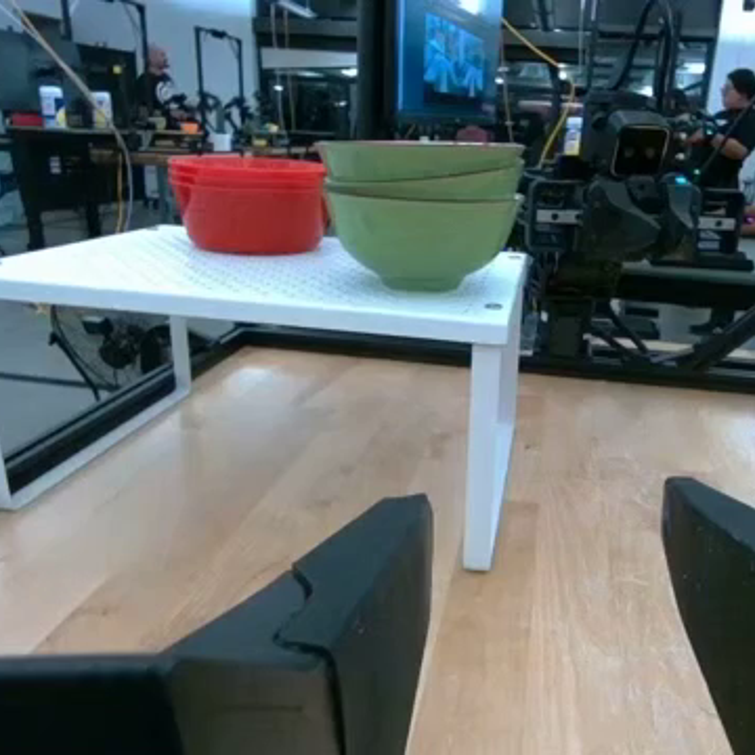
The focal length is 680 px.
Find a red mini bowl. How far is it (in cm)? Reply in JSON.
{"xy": [244, 221], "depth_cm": 46.5}
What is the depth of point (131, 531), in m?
0.423
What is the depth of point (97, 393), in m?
2.612
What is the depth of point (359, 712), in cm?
6.6
